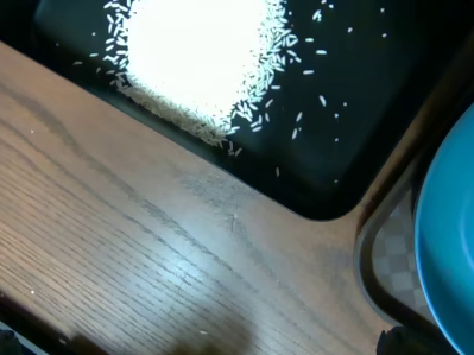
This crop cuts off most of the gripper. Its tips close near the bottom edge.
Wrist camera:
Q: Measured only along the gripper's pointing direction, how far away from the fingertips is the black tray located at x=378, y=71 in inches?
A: 7.4 in
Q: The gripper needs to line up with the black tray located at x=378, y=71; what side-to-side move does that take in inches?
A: 4.5 in right
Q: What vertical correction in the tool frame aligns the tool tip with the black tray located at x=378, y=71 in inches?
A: 1.8 in up
